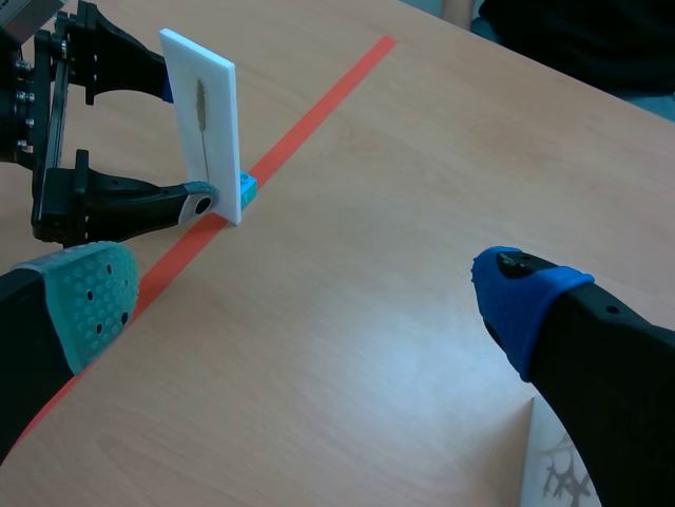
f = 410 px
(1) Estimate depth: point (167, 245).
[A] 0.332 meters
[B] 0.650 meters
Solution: [A]
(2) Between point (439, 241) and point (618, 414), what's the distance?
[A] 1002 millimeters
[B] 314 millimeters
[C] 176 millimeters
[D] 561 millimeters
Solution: [B]
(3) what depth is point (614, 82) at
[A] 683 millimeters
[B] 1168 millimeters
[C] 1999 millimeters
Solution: [A]
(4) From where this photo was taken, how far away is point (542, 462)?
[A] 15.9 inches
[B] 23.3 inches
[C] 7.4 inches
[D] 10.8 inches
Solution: [D]
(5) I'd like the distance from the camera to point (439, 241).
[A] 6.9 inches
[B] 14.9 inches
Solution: [B]
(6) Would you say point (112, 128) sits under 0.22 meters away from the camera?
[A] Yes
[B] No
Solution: [B]
